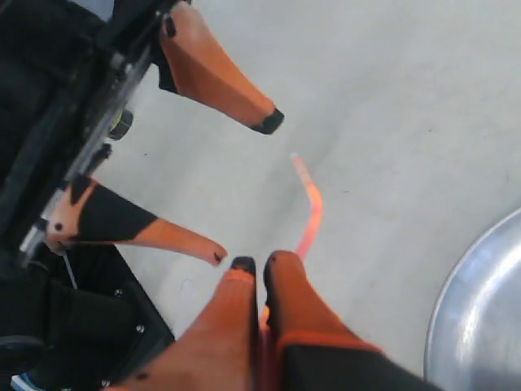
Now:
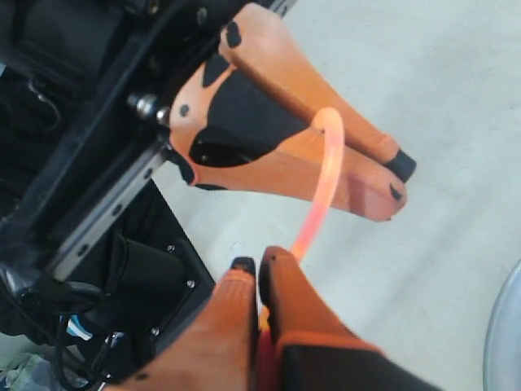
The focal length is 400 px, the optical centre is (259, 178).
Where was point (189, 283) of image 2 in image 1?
[138, 328]
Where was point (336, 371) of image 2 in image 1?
on the gripper
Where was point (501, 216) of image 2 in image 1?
[429, 232]
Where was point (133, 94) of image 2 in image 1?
moved
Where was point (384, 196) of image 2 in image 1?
moved
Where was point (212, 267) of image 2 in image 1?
[162, 308]
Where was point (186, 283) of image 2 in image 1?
[136, 328]
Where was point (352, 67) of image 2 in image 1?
[286, 97]
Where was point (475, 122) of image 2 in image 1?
[399, 145]
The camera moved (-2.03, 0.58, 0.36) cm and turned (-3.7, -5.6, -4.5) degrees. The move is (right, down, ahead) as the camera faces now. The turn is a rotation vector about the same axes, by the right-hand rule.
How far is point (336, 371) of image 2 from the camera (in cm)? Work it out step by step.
Same point in image 1: it moves with the camera, so can't triangulate
Estimated depth ≈ 6.2 cm
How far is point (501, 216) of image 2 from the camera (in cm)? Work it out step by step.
Same point in image 1: (429, 232)
Lens distortion: small
With the camera's turn undone = (429, 232) rotated by (3.7, 5.6, 4.5) degrees = (472, 223)
Parallax in x = 472 − 501 = -29 px
Pixels from centre = 472 − 259 = 213 px
Depth = (focal length × move right − pixels from centre × move ahead) / parallax = (400 × (-2.03) − 213 × 0.36) / (-29) = (-812 − 76.68) / (-29) = -888.68 / (-29) = 30.6 cm
